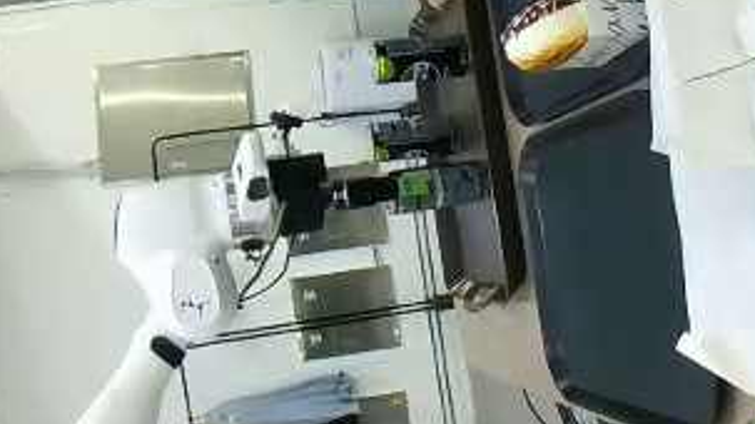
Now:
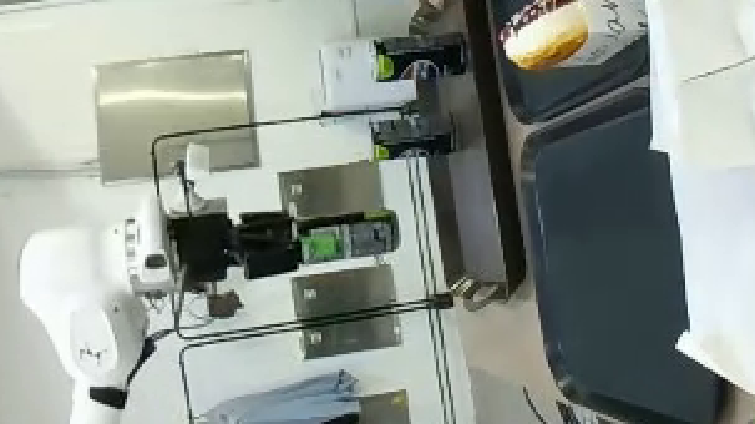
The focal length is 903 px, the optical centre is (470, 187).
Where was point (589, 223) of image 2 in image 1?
[589, 224]
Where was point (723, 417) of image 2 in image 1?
[723, 418]
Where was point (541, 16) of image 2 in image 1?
[542, 17]
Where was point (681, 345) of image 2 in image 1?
[680, 346]
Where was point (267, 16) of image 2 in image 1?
[268, 17]
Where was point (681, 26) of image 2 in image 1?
[681, 27]
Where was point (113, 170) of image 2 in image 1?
[114, 171]
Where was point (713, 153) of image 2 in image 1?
[713, 154]
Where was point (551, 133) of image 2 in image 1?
[552, 135]
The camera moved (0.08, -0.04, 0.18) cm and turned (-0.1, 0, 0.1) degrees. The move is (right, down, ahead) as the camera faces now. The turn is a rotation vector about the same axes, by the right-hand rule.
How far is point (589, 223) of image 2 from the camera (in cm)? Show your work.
In image 1: (589, 224)
Lens distortion: small
Without the rotation = (589, 224) rotated by (0.1, 0, -0.1) degrees = (589, 222)
Parallax in y = 222 - 223 = -1 px, too small to triangulate
Depth by eye ≈ 79.4 cm
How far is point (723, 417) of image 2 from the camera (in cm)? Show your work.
In image 1: (723, 418)
Lens distortion: too large to triangulate
Depth by eye ≈ 61.0 cm
